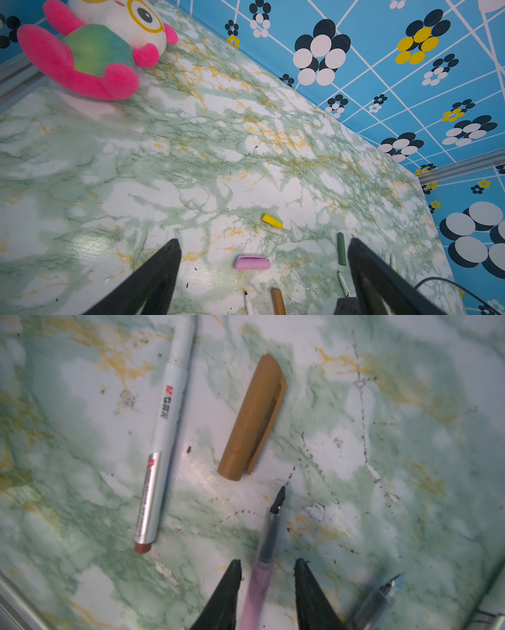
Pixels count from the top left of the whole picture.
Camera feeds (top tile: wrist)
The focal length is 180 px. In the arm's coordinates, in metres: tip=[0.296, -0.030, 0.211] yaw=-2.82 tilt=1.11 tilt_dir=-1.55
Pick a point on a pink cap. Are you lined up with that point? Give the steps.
Pink cap: at (251, 263)
Where the gripper would land if it went straight down: (185, 259)
Offset right in the picture ≈ 0.094 m
Offset up in the picture ≈ -0.005 m
Picture right, in the arm's axes = (cos(yaw), sin(yaw)) = (cos(-2.82), sin(-2.82)) = (-0.949, -0.316)
Picture up, in the arm's axes = (-sin(yaw), cos(yaw)) = (0.316, -0.949)
Move = offset right × picture right + offset up × picture up = 0.094 × (-0.949, -0.316) + (-0.005) × (0.316, -0.949) = (-0.091, -0.025) m
Goal = tip + move = (0.296, -0.030) + (-0.091, -0.025) = (0.205, -0.055) m
Distance to move = √((-0.091)² + (-0.025)²) = 0.094 m
Lined up (within 0.02 m)? 0.094 ≥ 0.02, so no
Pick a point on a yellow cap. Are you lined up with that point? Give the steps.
Yellow cap: at (272, 220)
Where the gripper would land if it went straight down: (185, 259)
Offset right in the picture ≈ 0.133 m
Offset up in the picture ≈ 0.056 m
Picture right, in the arm's axes = (cos(yaw), sin(yaw)) = (cos(-2.82), sin(-2.82)) = (-0.949, -0.316)
Picture up, in the arm's axes = (-sin(yaw), cos(yaw)) = (0.316, -0.949)
Move = offset right × picture right + offset up × picture up = 0.133 × (-0.949, -0.316) + 0.056 × (0.316, -0.949) = (-0.109, -0.095) m
Goal = tip + move = (0.296, -0.030) + (-0.109, -0.095) = (0.187, -0.125) m
Distance to move = √((-0.109)² + (-0.095)²) = 0.145 m
Lined up (within 0.02 m)? 0.145 ≥ 0.02, so no
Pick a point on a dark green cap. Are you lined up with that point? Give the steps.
Dark green cap: at (340, 248)
Where the gripper would land if it went straight down: (185, 259)
Offset right in the picture ≈ 0.307 m
Offset up in the picture ≈ 0.019 m
Picture right, in the arm's axes = (cos(yaw), sin(yaw)) = (cos(-2.82), sin(-2.82)) = (-0.949, -0.316)
Picture up, in the arm's axes = (-sin(yaw), cos(yaw)) = (0.316, -0.949)
Move = offset right × picture right + offset up × picture up = 0.307 × (-0.949, -0.316) + 0.019 × (0.316, -0.949) = (-0.285, -0.115) m
Goal = tip + move = (0.296, -0.030) + (-0.285, -0.115) = (0.011, -0.145) m
Distance to move = √((-0.285)² + (-0.115)²) = 0.307 m
Lined up (within 0.02 m)? 0.307 ≥ 0.02, so no
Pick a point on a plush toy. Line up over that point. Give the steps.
Plush toy: at (95, 49)
Where the gripper would land if it went straight down: (185, 259)
Offset right in the picture ≈ -0.171 m
Offset up in the picture ≈ 0.216 m
Picture right, in the arm's axes = (cos(yaw), sin(yaw)) = (cos(-2.82), sin(-2.82)) = (-0.949, -0.316)
Picture up, in the arm's axes = (-sin(yaw), cos(yaw)) = (0.316, -0.949)
Move = offset right × picture right + offset up × picture up = -0.171 × (-0.949, -0.316) + 0.216 × (0.316, -0.949) = (0.231, -0.151) m
Goal = tip + move = (0.296, -0.030) + (0.231, -0.151) = (0.527, -0.181) m
Distance to move = √(0.231² + (-0.151)²) = 0.276 m
Lined up to begin with (within 0.02 m)? 0.276 ≥ 0.02, so no
